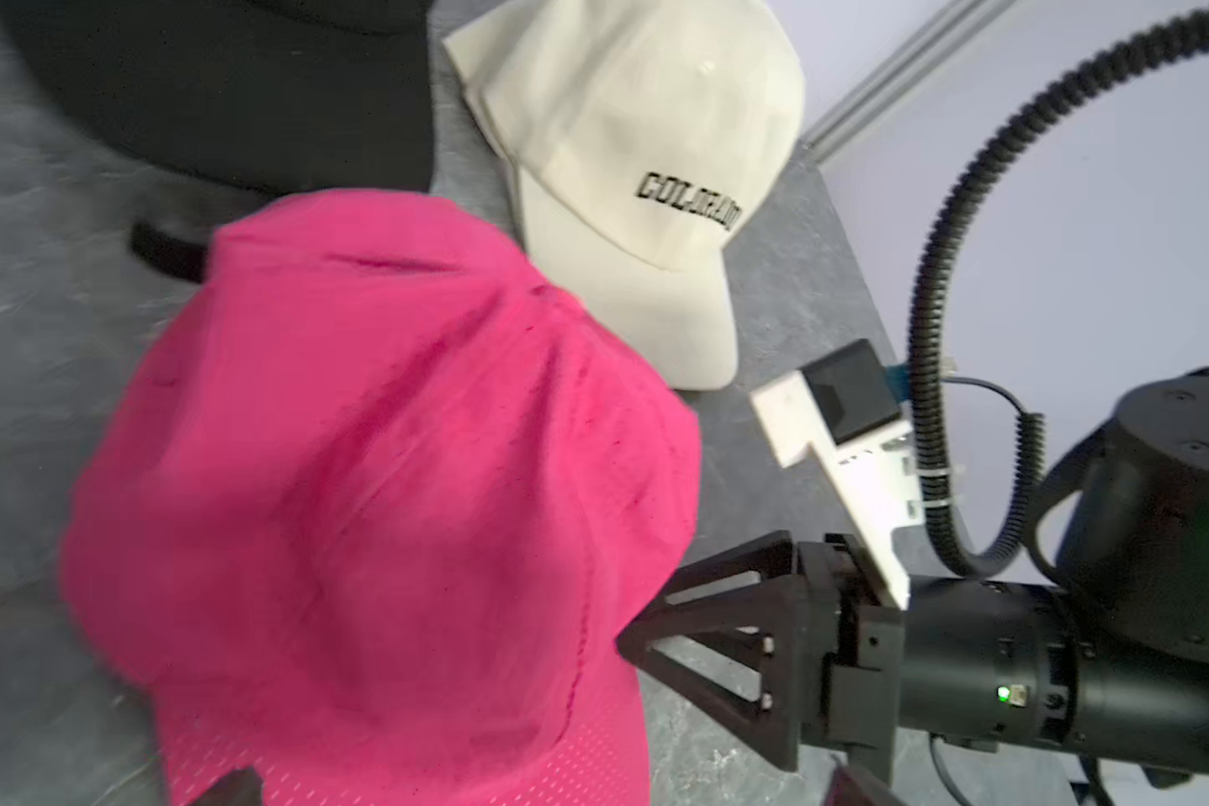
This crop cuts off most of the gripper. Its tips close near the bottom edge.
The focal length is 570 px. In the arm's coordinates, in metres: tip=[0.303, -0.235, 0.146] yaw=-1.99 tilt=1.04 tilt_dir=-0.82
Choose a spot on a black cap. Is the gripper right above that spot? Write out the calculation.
Black cap: pixel (257, 84)
Going straight down, the gripper lands at: (341, 785)
Error right in the picture: about -0.072 m
Error up in the picture: about 0.240 m
Picture right, in the arm's axes = (cos(yaw), sin(yaw)) = (cos(-1.99), sin(-1.99)) = (-0.407, -0.913)
Picture up, in the arm's axes = (-sin(yaw), cos(yaw)) = (0.913, -0.407)
Move = error right * picture right + error up * picture up = -0.072 * (-0.407, -0.913) + 0.240 * (0.913, -0.407) = (0.248, -0.032) m
Goal = tip + move = (0.303, -0.235) + (0.248, -0.032) = (0.551, -0.267) m
Length of the move = sqrt(0.248^2 + (-0.032)^2) = 0.250 m
Lined up (within 0.02 m)? 0.250 >= 0.02, so no
